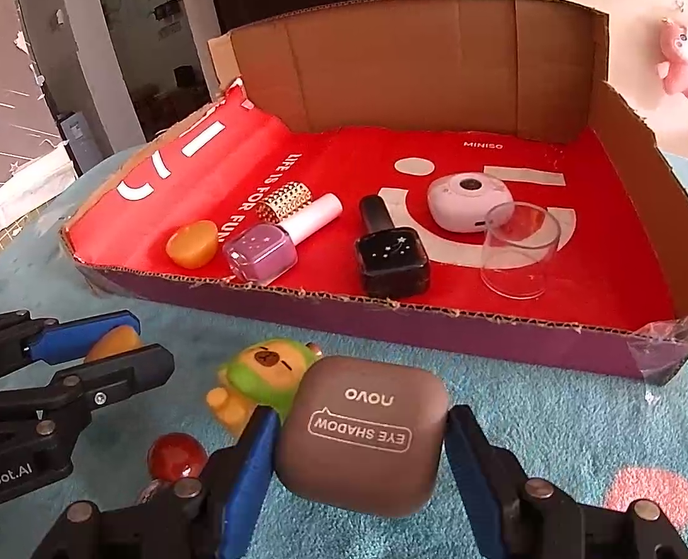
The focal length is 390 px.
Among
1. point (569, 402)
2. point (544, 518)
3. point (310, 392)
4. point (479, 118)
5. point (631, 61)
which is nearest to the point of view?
point (544, 518)

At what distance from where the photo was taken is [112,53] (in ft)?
5.678

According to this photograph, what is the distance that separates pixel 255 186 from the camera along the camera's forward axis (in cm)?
31.9

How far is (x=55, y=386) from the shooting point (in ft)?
0.343

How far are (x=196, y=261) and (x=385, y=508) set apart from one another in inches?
7.67

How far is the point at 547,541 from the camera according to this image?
52 mm

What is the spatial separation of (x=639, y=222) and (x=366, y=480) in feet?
0.632

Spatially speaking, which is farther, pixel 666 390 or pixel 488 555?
pixel 666 390

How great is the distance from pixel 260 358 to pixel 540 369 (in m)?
0.118

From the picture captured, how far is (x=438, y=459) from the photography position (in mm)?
100

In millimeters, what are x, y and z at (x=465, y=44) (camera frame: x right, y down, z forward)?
(101, -207, 279)

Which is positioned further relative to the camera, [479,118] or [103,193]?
[479,118]

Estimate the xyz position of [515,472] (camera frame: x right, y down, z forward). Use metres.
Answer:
(0.040, 0.044, 0.075)

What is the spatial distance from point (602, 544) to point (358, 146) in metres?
0.336

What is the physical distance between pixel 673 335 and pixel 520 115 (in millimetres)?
266

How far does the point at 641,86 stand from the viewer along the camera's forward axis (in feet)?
2.491

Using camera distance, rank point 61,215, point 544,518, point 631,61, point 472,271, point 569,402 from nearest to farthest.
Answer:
point 544,518 < point 569,402 < point 472,271 < point 61,215 < point 631,61

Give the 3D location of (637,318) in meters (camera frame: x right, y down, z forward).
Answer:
(0.137, 0.015, 0.142)

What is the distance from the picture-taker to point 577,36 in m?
0.229

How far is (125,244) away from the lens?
0.839 ft

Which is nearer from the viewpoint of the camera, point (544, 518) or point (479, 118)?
point (544, 518)

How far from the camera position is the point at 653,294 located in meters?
0.136

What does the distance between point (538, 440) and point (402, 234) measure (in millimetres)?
120
